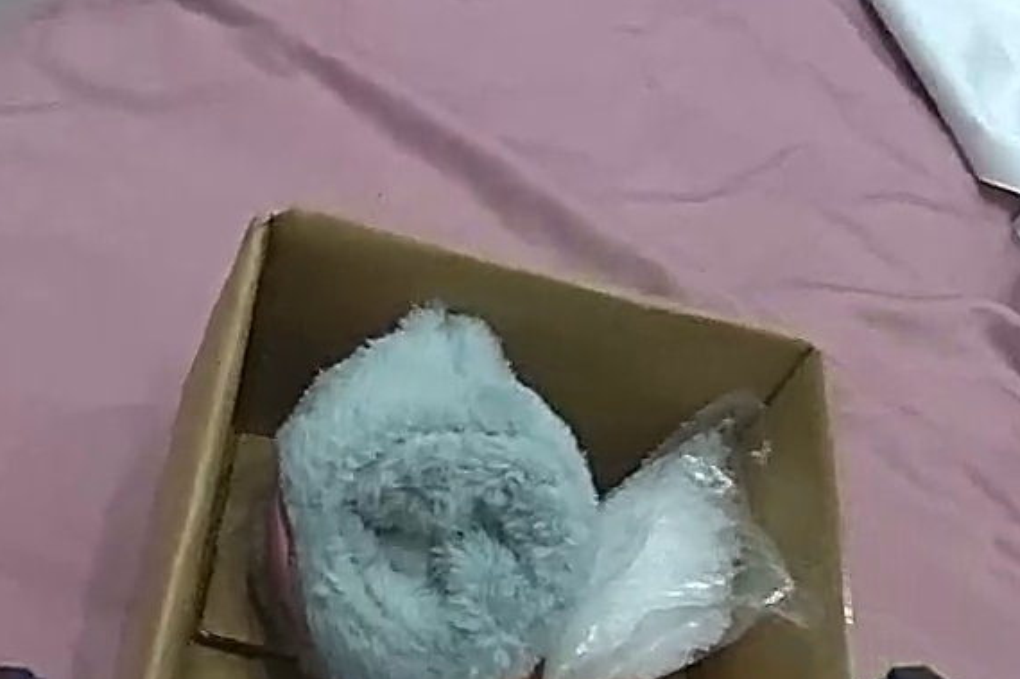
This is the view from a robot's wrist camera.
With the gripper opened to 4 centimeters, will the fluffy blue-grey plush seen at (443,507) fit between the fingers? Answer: Nope
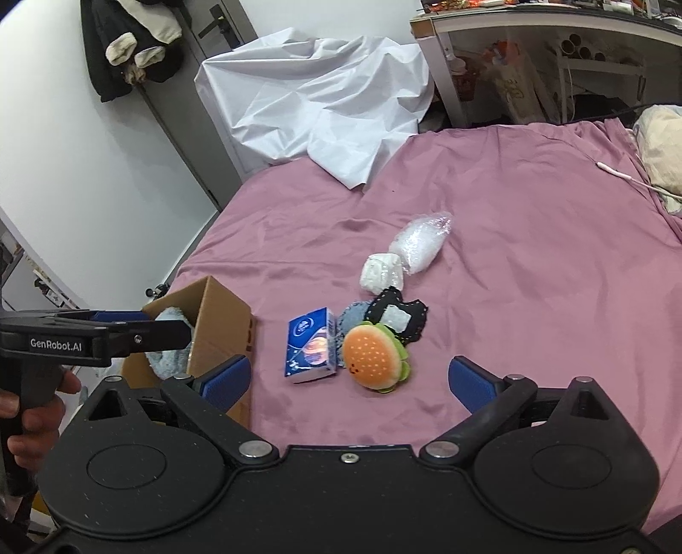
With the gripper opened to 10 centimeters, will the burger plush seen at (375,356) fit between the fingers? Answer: Yep
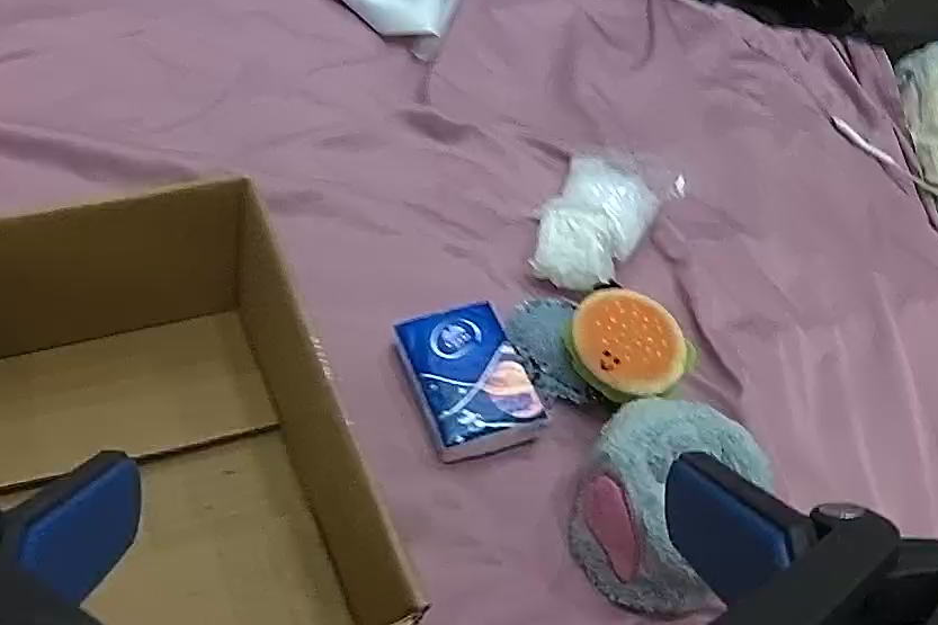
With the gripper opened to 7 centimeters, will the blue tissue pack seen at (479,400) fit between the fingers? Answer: Yep
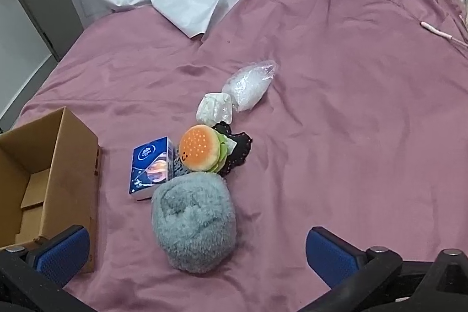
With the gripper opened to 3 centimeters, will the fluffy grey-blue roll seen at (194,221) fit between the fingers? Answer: Nope
